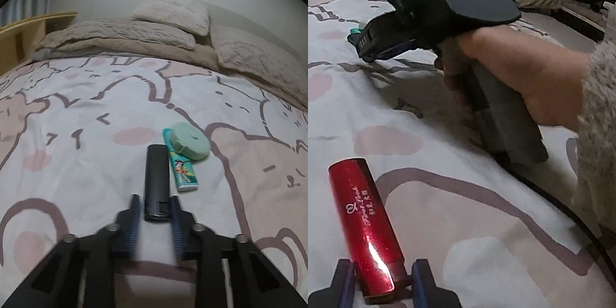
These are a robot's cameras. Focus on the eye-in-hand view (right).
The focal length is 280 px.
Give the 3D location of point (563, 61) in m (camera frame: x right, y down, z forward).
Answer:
(0.061, -0.053, 0.147)

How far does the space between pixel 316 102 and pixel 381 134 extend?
0.212ft

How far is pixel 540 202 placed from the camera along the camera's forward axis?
0.182m

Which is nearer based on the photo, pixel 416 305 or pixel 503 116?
pixel 416 305

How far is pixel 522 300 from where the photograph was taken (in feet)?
0.388

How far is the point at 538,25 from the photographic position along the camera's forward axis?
87.3 cm

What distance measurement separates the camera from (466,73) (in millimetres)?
204

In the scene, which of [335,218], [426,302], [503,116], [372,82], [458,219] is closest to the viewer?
[426,302]

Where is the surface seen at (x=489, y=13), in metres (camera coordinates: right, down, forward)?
(0.025, -0.095, 0.174)

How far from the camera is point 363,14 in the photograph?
450mm

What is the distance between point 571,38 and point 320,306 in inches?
42.98

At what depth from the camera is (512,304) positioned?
0.378 ft

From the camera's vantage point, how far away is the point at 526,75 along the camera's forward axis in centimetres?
16.3

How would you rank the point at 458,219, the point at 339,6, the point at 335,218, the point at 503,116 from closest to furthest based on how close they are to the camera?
the point at 335,218 < the point at 458,219 < the point at 503,116 < the point at 339,6

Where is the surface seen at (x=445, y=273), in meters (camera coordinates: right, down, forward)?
(-0.006, 0.053, 0.117)

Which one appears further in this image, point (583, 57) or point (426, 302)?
point (583, 57)

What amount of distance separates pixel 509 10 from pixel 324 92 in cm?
16.2

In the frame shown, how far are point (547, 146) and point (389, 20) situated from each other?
0.546 ft

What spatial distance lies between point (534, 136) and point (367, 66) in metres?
0.180

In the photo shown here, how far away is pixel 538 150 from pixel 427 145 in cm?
7.8

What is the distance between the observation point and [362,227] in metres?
0.115

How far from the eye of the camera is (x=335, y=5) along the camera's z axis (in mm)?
470
